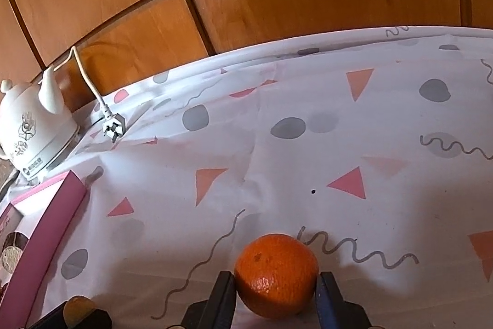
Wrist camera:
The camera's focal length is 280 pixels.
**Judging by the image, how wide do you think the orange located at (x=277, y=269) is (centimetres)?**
Roughly 3.6 cm.

